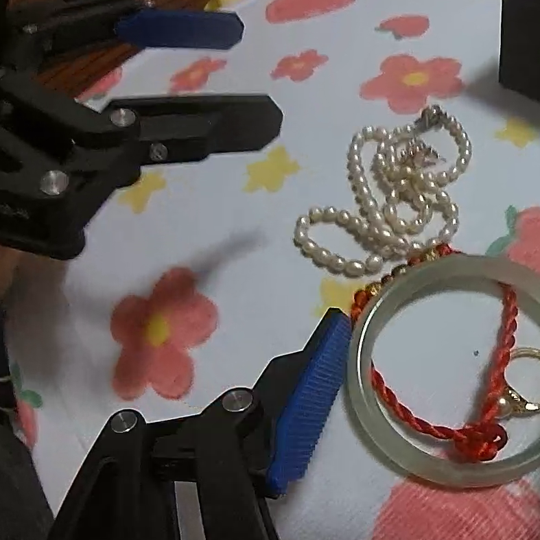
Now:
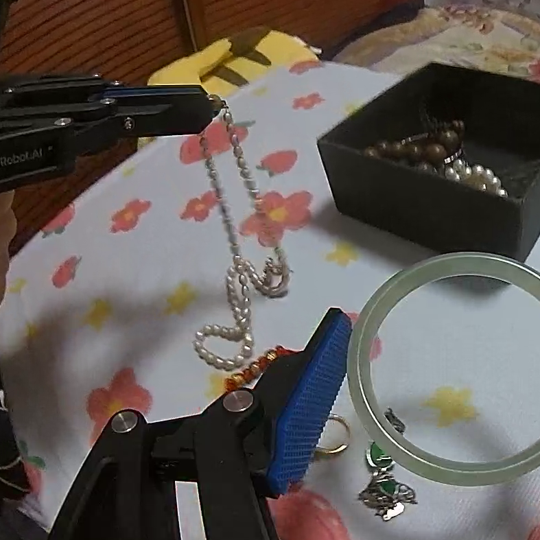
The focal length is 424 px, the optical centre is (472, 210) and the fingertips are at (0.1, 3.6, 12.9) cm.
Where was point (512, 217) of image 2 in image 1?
out of view
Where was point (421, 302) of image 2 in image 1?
out of view
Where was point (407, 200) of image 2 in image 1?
out of view
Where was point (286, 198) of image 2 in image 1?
[424, 63]
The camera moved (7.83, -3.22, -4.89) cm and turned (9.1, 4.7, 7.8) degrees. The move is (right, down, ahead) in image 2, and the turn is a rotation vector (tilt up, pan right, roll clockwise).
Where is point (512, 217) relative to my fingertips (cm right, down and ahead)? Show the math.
Same point in image 1: out of view, so can't triangulate
Estimated depth ≈ 19.6 cm
Right of the camera = (x − centre x) × depth ÷ focal length = (512 − 472) × 19.6 ÷ 424 = 1.8 cm
Down from the camera = (y − centre y) × depth ÷ focal length = (217 − 210) × 19.6 ÷ 424 = 0.3 cm
Offset = (right, down, depth) − fingertips = (1.8, 0.3, 19.6) − (0.1, 3.6, 12.9) = (1.7, -3.3, 6.7) cm
Would closing now pinch that exact spot? no
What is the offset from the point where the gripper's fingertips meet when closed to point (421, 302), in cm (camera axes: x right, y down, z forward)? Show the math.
Same point in image 1: out of view, so can't triangulate
Estimated depth ≈ 21.8 cm
Right of the camera = (x − centre x) × depth ÷ focal length = (421 − 472) × 21.8 ÷ 424 = -2.6 cm
Down from the camera = (y − centre y) × depth ÷ focal length = (302 − 210) × 21.8 ÷ 424 = 4.7 cm
Offset = (right, down, depth) − fingertips = (-2.6, 4.7, 21.8) − (0.1, 3.6, 12.9) = (-2.7, 1.1, 8.9) cm
Would closing now pinch that exact spot? no
